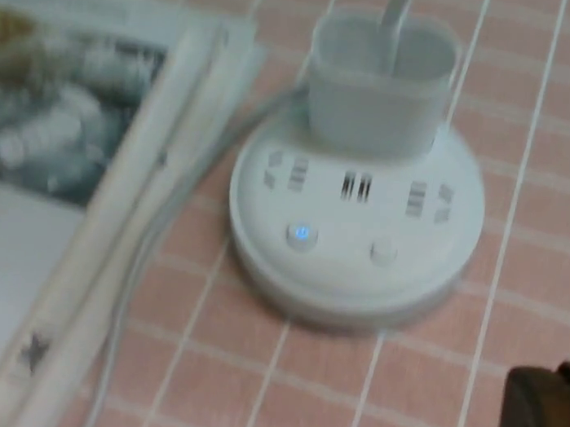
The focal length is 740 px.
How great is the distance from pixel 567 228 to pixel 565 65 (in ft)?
0.391

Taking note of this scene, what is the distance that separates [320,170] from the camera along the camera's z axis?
0.395 meters

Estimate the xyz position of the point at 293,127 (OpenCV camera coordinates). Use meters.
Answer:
(0.005, -0.048, 0.411)

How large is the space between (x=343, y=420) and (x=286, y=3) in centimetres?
28.3

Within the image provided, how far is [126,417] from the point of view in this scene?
1.187 feet

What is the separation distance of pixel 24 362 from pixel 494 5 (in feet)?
1.205

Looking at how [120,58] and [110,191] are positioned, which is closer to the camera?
[110,191]

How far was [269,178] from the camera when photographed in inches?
15.49

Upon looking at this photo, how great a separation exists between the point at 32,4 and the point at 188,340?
0.747 feet

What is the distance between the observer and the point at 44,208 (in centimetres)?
37.8

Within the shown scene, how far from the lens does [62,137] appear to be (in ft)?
1.310

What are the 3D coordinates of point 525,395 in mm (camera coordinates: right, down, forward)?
(31, 24, 96)

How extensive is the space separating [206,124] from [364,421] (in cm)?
19.6

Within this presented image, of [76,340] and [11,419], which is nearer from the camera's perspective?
[11,419]

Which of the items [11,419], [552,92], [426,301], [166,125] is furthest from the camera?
[552,92]

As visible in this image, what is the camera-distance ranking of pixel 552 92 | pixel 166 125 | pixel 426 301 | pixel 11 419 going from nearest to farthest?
pixel 11 419 → pixel 426 301 → pixel 166 125 → pixel 552 92

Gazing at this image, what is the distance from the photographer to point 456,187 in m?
0.390

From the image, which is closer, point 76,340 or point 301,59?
point 76,340

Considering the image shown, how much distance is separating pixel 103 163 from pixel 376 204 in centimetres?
14.6

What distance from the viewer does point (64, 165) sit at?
39.1 centimetres

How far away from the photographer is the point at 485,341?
1.249ft

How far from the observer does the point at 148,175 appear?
1.352 feet

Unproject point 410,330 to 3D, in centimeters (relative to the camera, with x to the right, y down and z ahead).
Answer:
(6.5, 6.1, 38.4)
